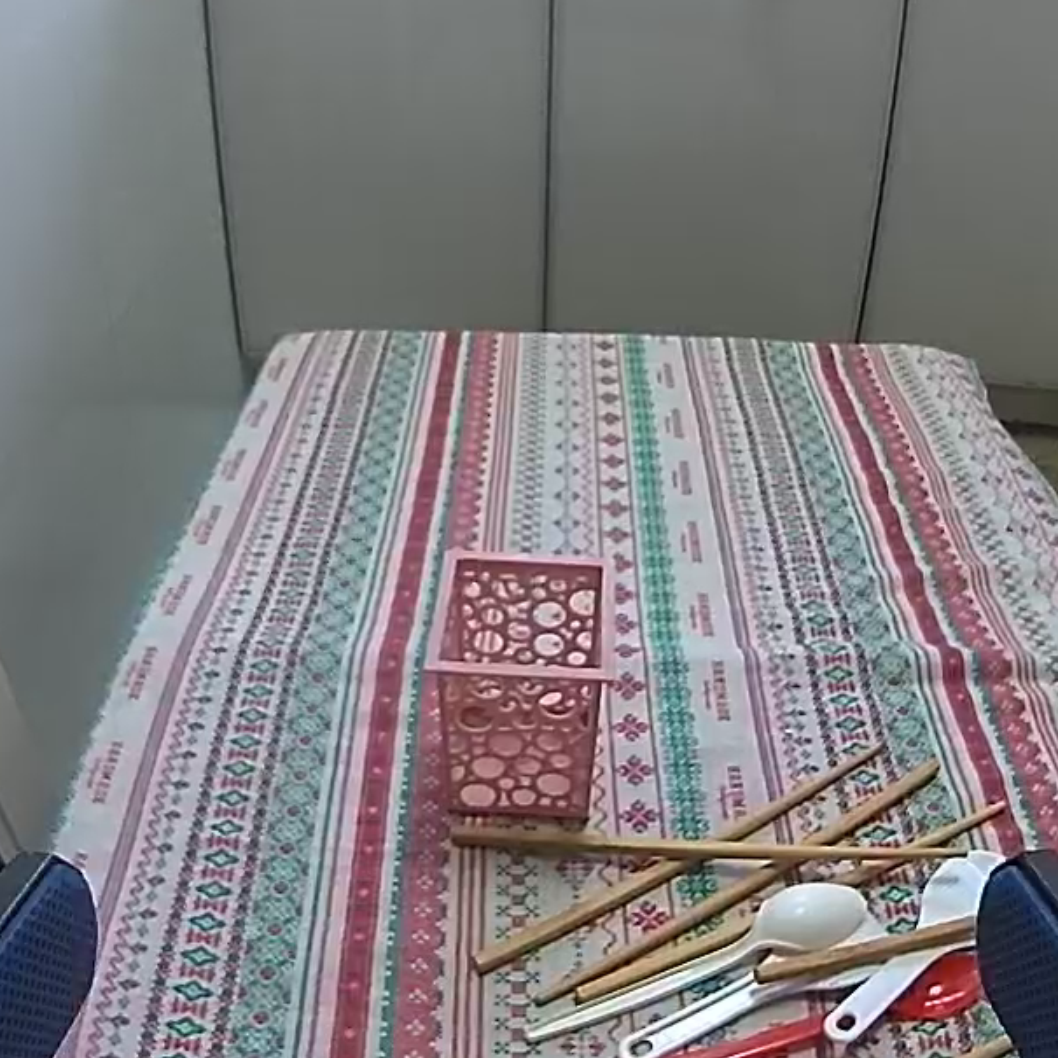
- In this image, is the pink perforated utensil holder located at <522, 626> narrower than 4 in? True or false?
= true
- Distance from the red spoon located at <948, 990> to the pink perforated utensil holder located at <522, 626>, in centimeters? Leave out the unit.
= 26.1
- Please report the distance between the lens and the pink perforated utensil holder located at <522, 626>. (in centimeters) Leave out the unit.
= 51.3
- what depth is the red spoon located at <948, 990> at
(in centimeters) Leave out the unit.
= 42.0
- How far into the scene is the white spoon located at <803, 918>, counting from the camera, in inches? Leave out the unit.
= 17.3
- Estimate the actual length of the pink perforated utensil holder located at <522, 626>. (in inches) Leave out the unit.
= 4.8
